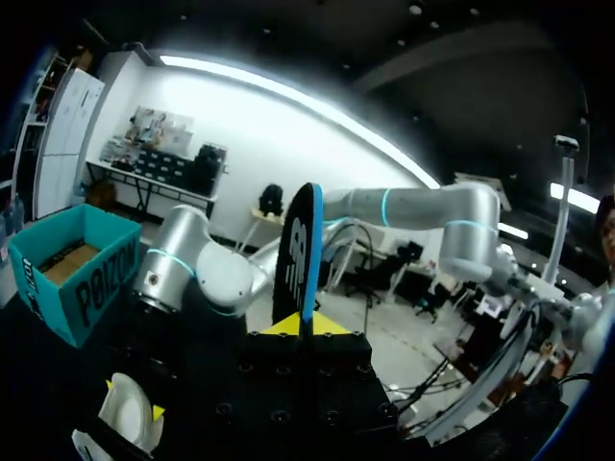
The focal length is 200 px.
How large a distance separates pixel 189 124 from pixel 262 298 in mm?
2635

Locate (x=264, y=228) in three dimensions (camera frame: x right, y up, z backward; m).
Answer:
(-0.657, 0.115, -3.048)

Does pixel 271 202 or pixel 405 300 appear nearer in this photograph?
pixel 271 202

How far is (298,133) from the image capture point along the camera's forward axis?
279.4 cm

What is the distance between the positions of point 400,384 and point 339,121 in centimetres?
348.0

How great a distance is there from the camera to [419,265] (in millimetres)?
3809

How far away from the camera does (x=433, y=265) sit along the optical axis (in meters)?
3.97

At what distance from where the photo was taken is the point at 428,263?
4039mm

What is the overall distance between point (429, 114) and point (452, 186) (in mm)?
3353

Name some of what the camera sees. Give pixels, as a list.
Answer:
- insole (306, 240)
- shoebox (73, 269)

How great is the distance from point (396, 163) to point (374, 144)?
2.139ft

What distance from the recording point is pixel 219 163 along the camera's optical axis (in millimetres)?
2250

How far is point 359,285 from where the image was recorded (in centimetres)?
330.2

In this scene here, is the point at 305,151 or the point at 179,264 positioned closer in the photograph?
the point at 179,264

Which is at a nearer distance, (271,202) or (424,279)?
(271,202)

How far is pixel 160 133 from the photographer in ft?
7.11

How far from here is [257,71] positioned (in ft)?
6.55

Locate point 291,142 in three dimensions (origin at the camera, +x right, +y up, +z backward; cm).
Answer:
(-24.3, 139.3, -281.1)
